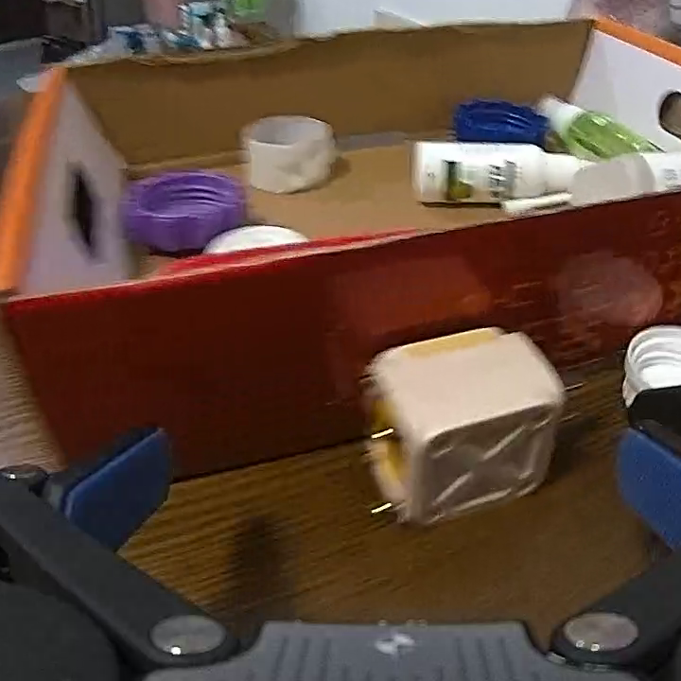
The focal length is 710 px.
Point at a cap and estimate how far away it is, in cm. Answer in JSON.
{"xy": [672, 357], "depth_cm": 21.2}
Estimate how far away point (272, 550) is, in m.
0.172
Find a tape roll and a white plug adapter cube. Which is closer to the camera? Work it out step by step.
Tape roll: pixel (288, 154), depth ~ 34.3 cm
White plug adapter cube: pixel (463, 438), depth ~ 16.5 cm
Compare the depths: 16.5 < 34.3
Answer: white plug adapter cube
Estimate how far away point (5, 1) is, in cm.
380.8
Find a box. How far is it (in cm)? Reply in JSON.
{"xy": [260, 343], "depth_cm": 17.5}
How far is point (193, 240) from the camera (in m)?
0.289
